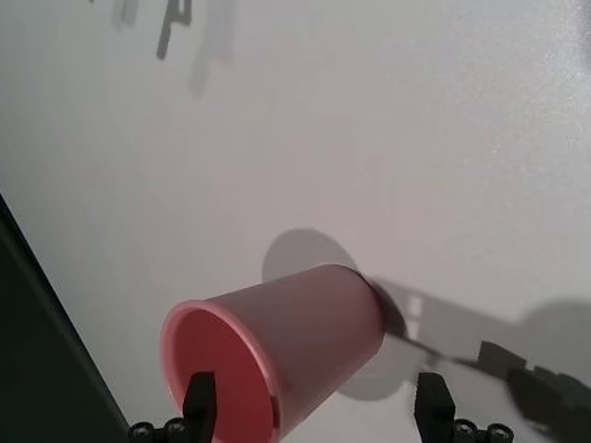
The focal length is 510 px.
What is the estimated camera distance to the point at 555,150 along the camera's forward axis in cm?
17.3

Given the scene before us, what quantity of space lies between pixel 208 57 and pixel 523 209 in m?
0.179

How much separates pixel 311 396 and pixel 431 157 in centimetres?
10.3

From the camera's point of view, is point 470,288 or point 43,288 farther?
point 43,288

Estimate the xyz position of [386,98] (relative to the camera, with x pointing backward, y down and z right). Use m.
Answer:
(-0.211, -0.050, 0.037)

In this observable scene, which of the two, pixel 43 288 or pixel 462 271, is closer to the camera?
pixel 462 271

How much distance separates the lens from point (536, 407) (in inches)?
7.57

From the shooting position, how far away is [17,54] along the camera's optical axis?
1.409 ft

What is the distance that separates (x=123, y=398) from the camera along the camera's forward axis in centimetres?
43.4

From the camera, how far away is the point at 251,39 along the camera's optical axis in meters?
0.254

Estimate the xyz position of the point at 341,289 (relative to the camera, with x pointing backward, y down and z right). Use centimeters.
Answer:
(-22.1, 3.0, 2.0)

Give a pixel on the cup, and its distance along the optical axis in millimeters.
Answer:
(302,343), 183 millimeters

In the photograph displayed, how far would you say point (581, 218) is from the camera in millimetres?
171

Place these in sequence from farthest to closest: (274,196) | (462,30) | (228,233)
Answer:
(228,233), (274,196), (462,30)

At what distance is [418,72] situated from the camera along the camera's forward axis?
200 mm

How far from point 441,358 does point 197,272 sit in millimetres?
166

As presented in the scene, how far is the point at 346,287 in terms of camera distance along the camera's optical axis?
0.738 ft

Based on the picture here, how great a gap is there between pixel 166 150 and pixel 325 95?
0.422ft
